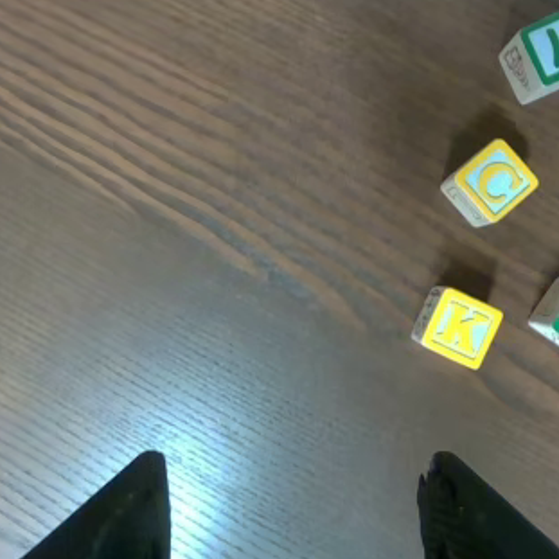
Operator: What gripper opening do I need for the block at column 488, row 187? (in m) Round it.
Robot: I'd say 0.04 metres.
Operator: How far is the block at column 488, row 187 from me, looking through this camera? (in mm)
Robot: 274 millimetres from the camera.
